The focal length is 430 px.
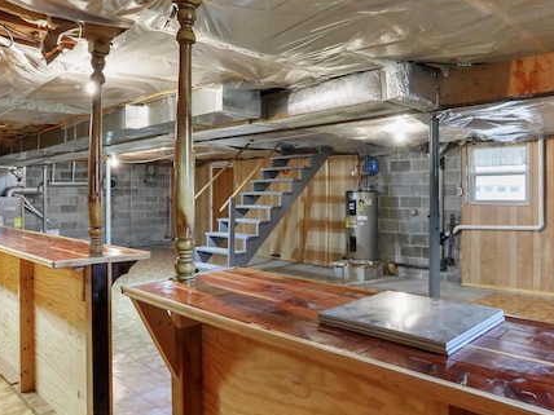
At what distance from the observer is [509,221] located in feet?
16.8

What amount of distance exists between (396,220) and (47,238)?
14.8 ft

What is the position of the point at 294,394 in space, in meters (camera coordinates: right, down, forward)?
(0.05, 0.55, 1.29)

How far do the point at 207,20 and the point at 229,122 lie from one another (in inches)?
64.7

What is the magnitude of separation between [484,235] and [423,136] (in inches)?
62.0

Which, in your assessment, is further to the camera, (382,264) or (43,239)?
(382,264)

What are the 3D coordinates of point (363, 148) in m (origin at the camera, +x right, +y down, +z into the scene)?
(1.16, -0.81, 5.79)

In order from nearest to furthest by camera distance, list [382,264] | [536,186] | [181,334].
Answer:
[181,334] < [536,186] < [382,264]

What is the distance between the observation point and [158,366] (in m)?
3.09

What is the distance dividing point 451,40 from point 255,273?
141 cm

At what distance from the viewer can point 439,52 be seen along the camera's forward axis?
218cm

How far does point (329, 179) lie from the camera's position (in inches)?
263

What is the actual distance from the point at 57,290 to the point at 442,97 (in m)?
2.44

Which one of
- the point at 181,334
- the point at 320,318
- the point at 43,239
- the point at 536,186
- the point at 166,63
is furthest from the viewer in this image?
the point at 536,186

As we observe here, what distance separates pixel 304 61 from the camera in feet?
7.56

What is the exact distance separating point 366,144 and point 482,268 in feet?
6.84

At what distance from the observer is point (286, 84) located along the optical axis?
2882 millimetres

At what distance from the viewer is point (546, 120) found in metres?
3.85

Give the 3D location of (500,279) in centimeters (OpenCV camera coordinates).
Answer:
(268, 87, 522)

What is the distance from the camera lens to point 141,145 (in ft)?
16.1

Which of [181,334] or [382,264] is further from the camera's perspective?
[382,264]

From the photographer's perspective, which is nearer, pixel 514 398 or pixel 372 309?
pixel 514 398

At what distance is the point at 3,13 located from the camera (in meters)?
1.82
